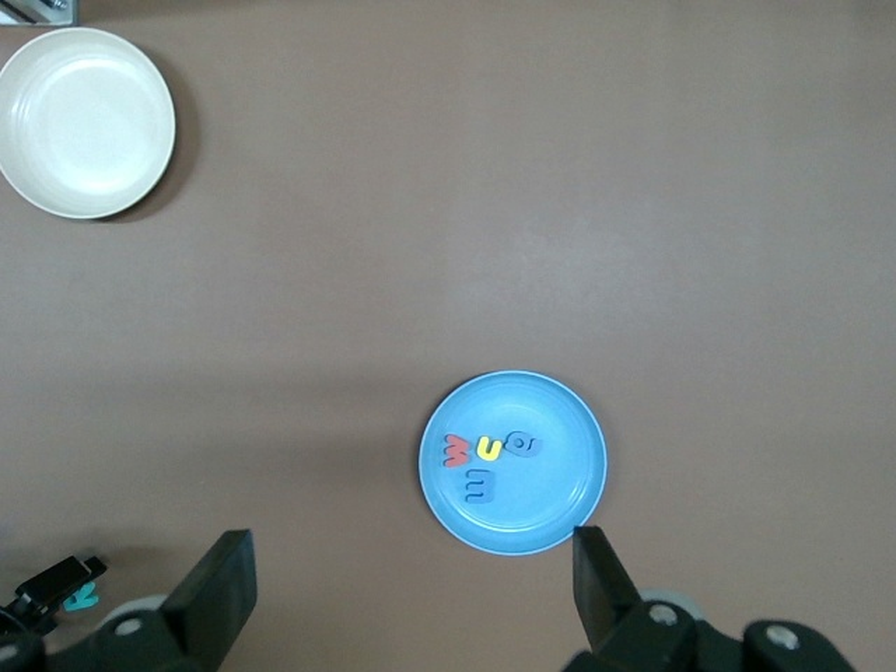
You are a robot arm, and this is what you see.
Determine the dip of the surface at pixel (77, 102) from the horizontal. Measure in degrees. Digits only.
2

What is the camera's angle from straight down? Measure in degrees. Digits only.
2

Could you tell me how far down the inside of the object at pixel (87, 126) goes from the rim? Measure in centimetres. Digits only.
1.5

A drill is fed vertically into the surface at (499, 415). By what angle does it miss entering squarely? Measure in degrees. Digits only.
1

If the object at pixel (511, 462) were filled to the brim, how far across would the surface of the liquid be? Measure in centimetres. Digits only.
18.6

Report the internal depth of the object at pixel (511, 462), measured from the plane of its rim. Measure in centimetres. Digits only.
1.7

